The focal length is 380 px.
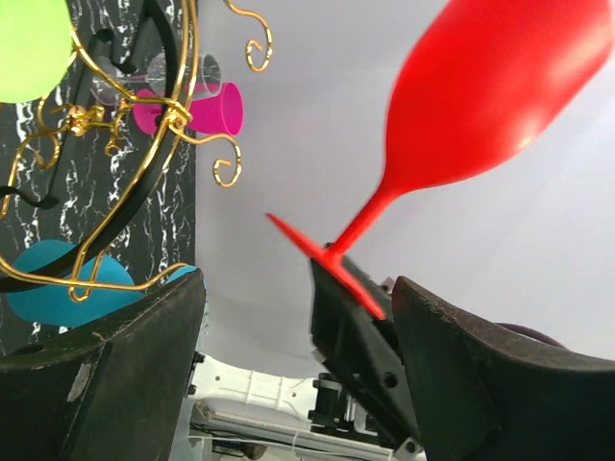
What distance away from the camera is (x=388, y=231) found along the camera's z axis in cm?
75.4

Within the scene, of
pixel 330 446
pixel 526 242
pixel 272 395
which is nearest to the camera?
pixel 272 395

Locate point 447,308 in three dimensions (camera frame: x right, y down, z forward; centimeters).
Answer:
(4.0, 2.1, 10.2)

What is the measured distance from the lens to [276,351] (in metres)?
0.846

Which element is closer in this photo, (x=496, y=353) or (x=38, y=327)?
(x=496, y=353)

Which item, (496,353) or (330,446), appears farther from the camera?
(330,446)

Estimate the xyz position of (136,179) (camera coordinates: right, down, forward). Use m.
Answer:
(-0.105, -0.035, 0.241)

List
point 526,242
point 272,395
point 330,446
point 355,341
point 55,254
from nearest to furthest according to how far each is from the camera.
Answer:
point 355,341, point 55,254, point 272,395, point 526,242, point 330,446

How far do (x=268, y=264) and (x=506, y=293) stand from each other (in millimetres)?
479

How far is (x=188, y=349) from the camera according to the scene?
0.127 metres

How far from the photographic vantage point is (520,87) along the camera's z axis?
0.536 feet

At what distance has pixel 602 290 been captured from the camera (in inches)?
26.08

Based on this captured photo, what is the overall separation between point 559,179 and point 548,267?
6.32 inches

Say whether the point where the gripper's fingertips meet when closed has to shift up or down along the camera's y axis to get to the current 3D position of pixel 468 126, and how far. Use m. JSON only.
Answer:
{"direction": "up", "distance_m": 0.067}

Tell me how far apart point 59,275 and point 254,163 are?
61.4cm

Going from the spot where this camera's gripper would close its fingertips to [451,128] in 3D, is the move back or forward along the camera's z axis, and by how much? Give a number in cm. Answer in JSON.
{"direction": "forward", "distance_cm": 2.1}

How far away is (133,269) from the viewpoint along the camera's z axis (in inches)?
25.29

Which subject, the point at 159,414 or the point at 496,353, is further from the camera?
the point at 159,414

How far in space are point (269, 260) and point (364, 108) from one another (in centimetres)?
37.8

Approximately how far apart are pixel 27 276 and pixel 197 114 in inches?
17.51

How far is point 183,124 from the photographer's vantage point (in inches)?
9.91

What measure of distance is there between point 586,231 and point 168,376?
2.548 ft

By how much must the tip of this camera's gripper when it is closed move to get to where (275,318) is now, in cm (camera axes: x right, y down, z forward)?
(-5.4, 17.1, 69.1)

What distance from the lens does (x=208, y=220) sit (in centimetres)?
85.6

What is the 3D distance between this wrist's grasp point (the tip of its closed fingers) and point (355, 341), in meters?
0.087

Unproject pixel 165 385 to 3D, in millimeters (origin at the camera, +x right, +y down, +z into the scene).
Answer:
(-38, 43, 106)

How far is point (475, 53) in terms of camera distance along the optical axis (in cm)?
16.5
